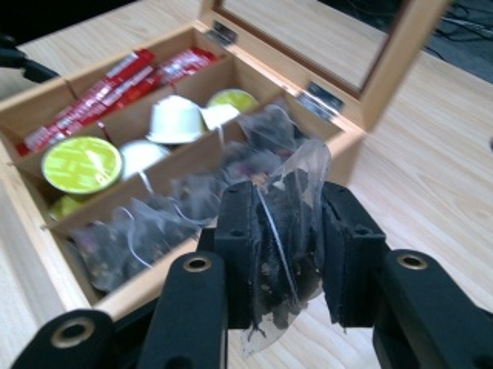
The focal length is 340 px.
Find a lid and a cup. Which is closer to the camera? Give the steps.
Lid: at (82, 162), depth: about 24.8 cm
Cup: at (177, 126), depth: about 27.4 cm
Compare the depths: 24.8 < 27.4
Closer: lid
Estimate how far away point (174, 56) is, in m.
0.354
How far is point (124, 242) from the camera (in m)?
0.224
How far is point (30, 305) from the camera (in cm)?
25.5
